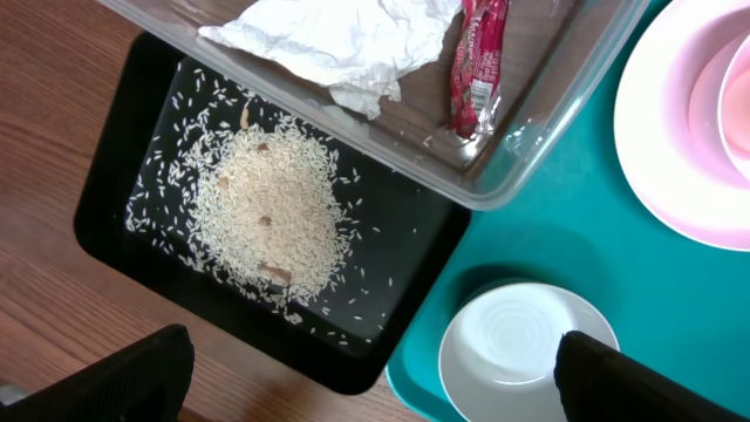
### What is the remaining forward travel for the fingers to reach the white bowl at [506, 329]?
160 millimeters.

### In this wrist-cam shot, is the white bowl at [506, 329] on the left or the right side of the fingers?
Right.

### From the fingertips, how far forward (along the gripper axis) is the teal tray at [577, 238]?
180 millimeters.

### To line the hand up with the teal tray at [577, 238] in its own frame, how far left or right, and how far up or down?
152 millimeters to the right, 76 millimeters down.

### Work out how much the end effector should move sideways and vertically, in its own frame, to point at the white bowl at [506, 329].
103 millimeters to the right, 149 millimeters down.

